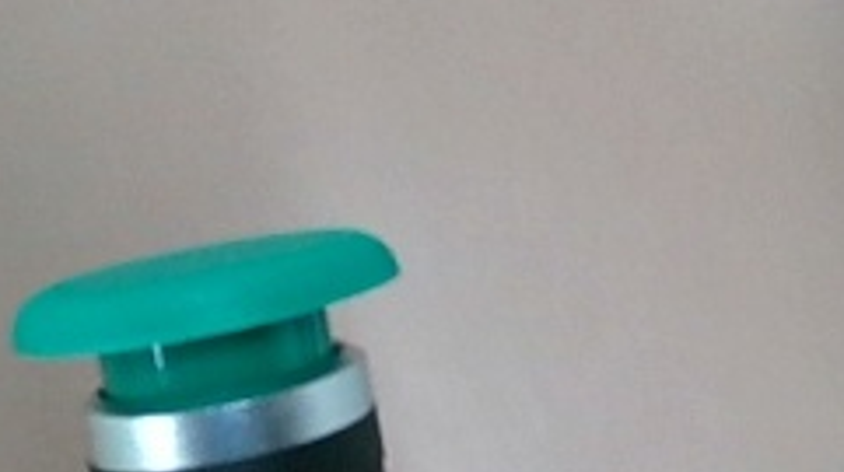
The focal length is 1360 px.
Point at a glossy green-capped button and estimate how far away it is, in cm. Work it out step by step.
Location: (204, 326)
Edge pixels: (35, 356), (345, 300)
Apparent span = √((345 - 35)² + (356 - 300)²) = 315 px
Real span ≈ 2.9 cm
Depth = focal length × real span / apparent span = 1360 × 2.9 / 315 = 12.5 cm
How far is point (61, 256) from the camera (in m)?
0.363
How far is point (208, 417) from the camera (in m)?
0.123
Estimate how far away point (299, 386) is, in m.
0.126
